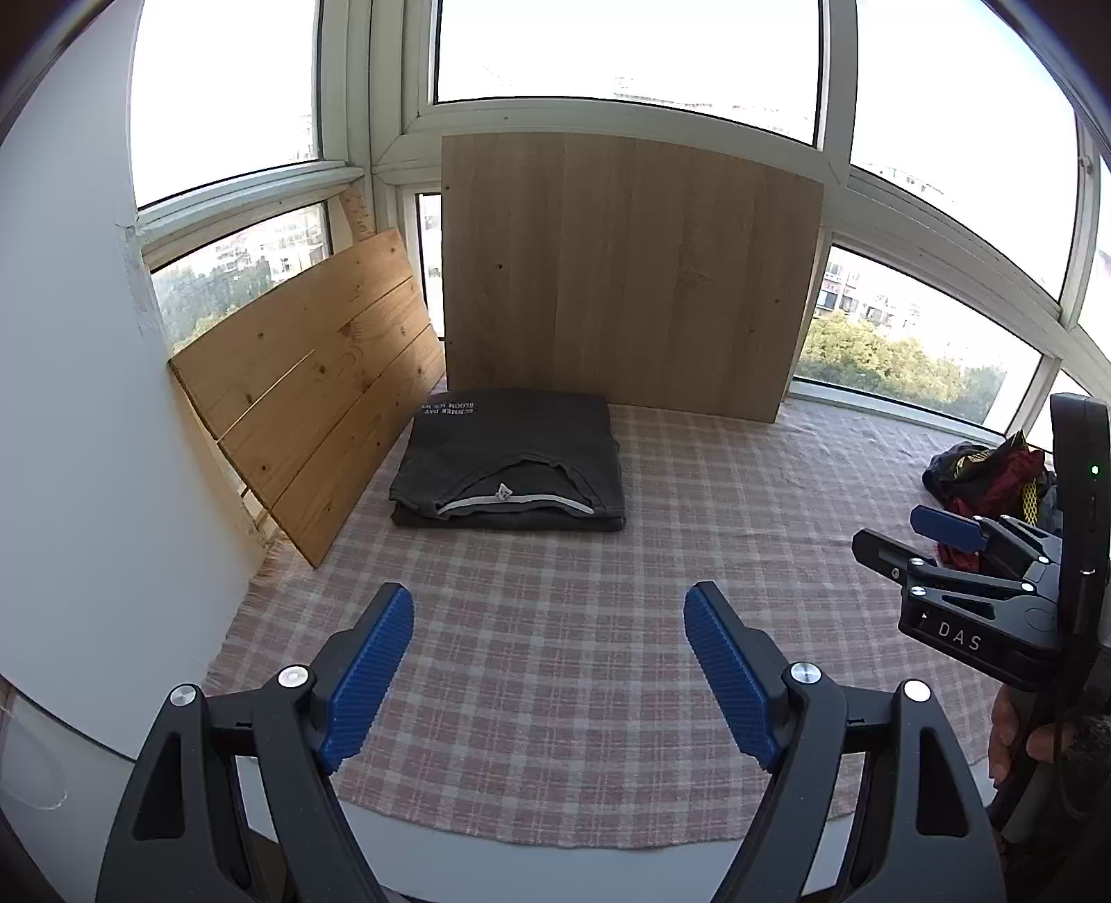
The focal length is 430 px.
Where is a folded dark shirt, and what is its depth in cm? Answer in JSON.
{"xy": [511, 462], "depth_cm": 56.7}
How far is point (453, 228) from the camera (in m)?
0.592
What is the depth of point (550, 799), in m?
0.297
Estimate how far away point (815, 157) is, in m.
0.470
